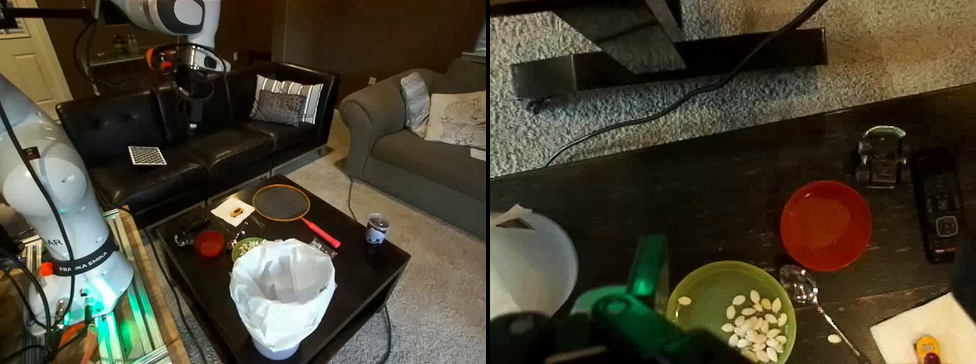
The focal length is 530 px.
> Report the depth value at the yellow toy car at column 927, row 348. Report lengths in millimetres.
739 millimetres
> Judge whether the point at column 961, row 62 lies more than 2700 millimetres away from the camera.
no
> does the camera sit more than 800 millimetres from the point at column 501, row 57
yes
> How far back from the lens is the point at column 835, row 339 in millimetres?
760 millimetres
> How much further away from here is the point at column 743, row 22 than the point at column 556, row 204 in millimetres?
399 millimetres
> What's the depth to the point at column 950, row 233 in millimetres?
734 millimetres
